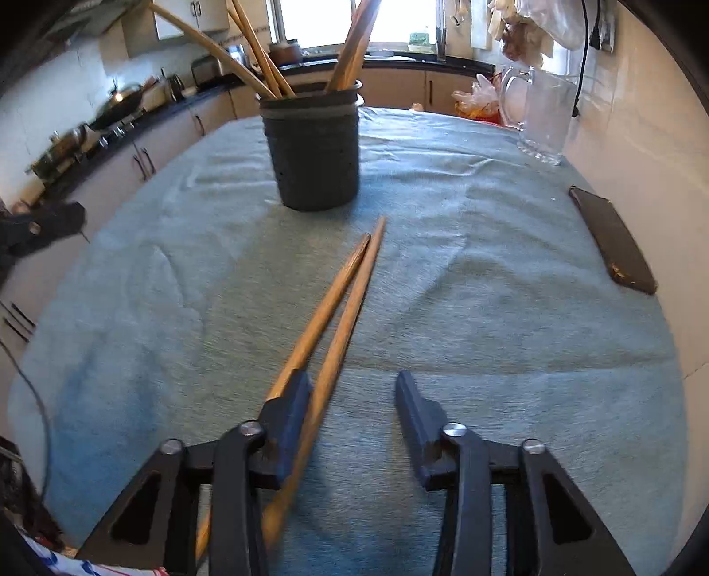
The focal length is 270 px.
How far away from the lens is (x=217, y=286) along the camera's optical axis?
0.569 feet

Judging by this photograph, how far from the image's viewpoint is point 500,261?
17.2 centimetres

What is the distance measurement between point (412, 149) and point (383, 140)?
0.152 ft

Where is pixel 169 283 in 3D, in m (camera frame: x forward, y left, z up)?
(0.180, 0.142, 0.018)

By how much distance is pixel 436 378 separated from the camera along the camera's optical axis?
0.419ft

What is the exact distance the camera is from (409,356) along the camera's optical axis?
13.6 centimetres

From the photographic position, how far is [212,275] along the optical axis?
18.1 centimetres

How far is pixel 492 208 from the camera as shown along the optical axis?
210 mm

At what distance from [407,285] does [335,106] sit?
0.13 meters

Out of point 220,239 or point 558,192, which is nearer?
point 220,239

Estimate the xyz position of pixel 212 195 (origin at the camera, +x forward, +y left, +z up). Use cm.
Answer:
(25.5, 15.1, 12.1)

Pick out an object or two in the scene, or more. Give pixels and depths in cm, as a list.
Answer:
- holder [313, 151]: 17.1 cm

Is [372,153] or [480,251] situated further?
[372,153]

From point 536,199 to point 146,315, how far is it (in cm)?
37.7

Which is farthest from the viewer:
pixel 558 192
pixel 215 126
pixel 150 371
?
pixel 215 126

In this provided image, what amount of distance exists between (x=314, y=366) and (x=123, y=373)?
0.14 metres

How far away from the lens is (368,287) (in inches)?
6.46

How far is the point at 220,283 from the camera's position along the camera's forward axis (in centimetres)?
17.4
